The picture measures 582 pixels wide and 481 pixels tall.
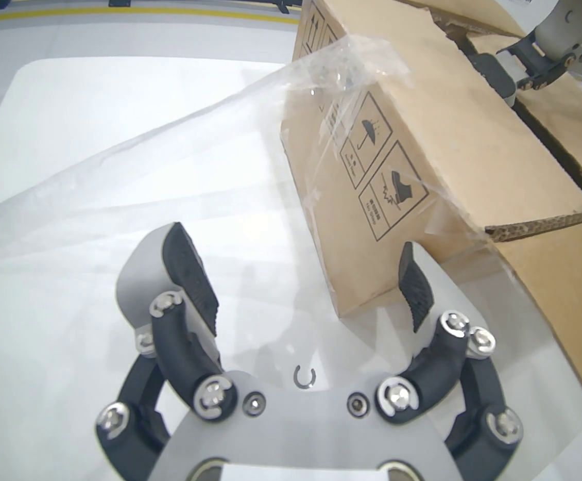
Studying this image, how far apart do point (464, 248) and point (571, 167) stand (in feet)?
0.61

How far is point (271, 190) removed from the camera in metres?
0.28

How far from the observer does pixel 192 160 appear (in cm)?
27.7

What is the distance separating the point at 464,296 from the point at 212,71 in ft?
1.37

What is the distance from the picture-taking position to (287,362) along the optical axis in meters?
0.20

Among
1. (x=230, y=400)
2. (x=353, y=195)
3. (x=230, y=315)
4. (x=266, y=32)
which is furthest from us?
(x=266, y=32)

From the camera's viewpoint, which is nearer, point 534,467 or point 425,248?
point 425,248

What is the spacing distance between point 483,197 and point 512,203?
0.66 inches

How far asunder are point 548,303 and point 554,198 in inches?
3.05

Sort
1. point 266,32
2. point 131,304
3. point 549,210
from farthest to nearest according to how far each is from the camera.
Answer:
point 266,32 → point 549,210 → point 131,304

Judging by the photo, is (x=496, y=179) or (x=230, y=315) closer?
(x=496, y=179)

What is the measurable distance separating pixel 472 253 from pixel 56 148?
14.61 inches

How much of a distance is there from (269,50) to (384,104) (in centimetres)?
188.4

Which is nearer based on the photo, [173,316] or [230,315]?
[173,316]

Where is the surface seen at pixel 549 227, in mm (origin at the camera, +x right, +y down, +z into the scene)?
(115, -5, 97)

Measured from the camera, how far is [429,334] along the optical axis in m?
0.08

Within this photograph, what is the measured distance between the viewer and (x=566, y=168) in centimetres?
17.3

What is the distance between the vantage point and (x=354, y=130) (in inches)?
5.88

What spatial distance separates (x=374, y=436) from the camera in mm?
52

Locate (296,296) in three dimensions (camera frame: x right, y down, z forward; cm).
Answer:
(0.5, 5.2, 23.0)

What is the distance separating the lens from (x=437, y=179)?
99 millimetres

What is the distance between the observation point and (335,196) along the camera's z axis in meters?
0.19

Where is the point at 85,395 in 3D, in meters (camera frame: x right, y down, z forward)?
(-0.143, 0.108, 0.173)
